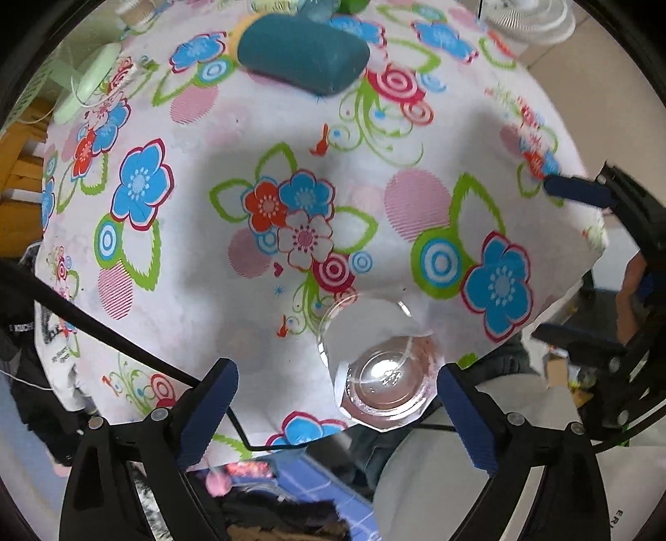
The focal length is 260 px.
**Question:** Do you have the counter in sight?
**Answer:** Yes

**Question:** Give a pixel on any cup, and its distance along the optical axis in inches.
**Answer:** (385, 384), 4.8 in

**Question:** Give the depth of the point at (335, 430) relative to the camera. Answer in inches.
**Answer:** 7.9 in

